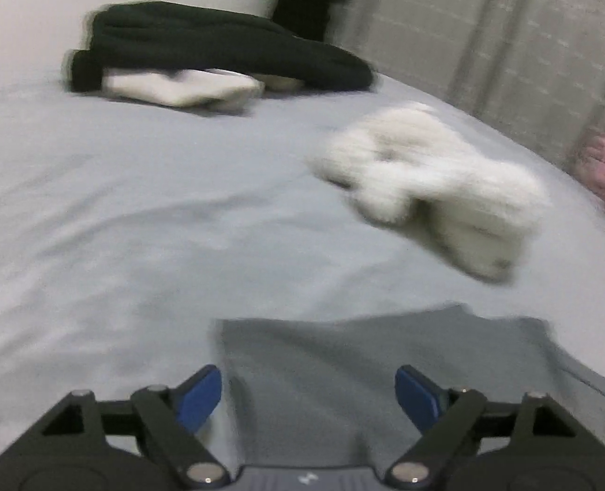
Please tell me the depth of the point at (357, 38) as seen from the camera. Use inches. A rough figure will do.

73 inches

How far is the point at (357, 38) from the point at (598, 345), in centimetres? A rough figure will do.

208 centimetres

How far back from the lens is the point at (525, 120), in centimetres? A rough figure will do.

163 centimetres

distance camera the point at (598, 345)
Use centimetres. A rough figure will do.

29 centimetres

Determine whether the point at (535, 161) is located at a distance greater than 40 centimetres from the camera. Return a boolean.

True

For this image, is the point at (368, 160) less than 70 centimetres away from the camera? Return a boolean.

True

